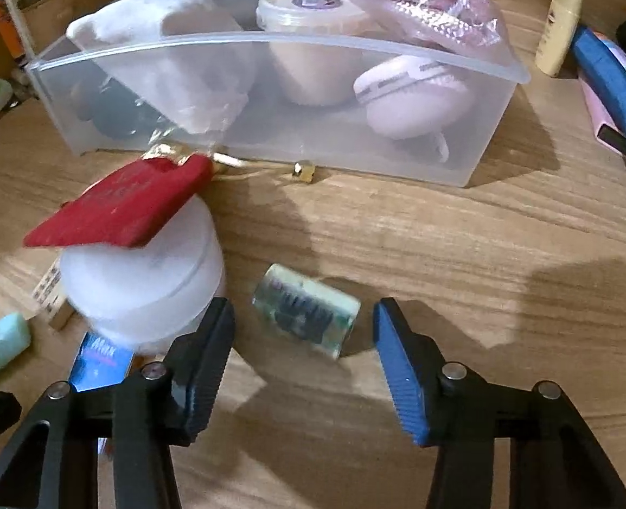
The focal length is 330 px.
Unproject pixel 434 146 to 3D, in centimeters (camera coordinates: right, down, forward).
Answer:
(5.7, -4.9, 14.4)

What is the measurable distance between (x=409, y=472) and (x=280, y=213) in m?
0.12

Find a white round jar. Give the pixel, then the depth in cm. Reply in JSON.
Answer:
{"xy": [144, 281], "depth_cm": 9.6}

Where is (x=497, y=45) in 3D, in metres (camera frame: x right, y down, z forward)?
(0.073, -0.078, 0.096)

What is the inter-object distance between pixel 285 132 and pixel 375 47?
0.06 m

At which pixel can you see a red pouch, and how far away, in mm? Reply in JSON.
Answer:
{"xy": [128, 205], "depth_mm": 100}

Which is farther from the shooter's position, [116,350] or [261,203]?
[261,203]

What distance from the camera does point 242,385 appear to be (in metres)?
0.12

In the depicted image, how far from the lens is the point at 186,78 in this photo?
128 millimetres

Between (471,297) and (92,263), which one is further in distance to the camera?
(471,297)

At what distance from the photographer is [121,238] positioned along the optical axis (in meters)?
0.09

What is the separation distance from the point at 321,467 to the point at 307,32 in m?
0.19

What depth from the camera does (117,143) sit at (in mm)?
176

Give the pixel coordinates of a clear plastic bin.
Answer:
(442, 140)

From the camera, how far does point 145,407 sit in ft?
0.20

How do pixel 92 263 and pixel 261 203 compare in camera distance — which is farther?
pixel 261 203

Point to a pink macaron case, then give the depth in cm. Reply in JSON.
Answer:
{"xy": [407, 94], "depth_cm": 12.1}

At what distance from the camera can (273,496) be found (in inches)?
3.68

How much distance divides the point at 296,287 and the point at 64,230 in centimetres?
8.9

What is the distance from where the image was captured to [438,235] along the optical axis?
0.15 m

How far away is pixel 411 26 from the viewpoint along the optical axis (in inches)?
4.04
